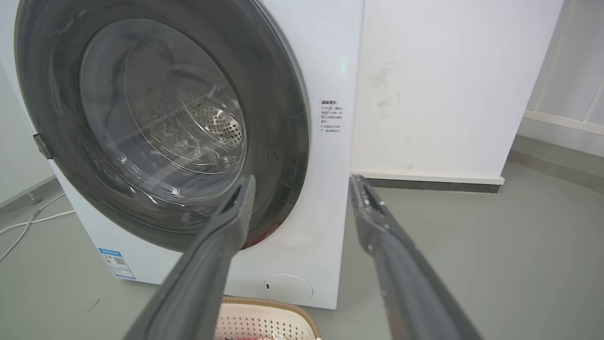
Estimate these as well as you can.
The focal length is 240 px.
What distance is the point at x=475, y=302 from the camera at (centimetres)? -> 52.4 centimetres
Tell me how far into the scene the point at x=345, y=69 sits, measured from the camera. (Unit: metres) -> 0.306 metres
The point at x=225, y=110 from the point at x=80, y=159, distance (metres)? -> 0.281 metres
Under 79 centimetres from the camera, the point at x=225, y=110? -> yep
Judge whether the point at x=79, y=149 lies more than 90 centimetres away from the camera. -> nope
